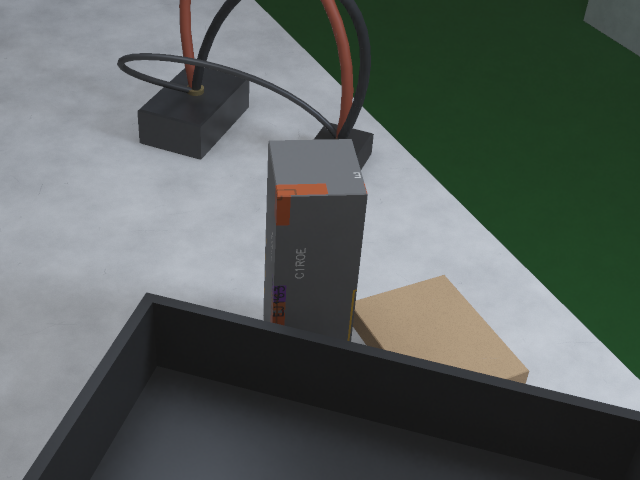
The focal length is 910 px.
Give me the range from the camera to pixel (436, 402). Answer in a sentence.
Its depth is about 70 centimetres.
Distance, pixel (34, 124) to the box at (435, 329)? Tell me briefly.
Close to 54 centimetres.
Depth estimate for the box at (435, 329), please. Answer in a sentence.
It's 79 centimetres away.
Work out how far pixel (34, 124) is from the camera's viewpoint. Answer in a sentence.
Pixel (34, 124) sits about 105 centimetres away.
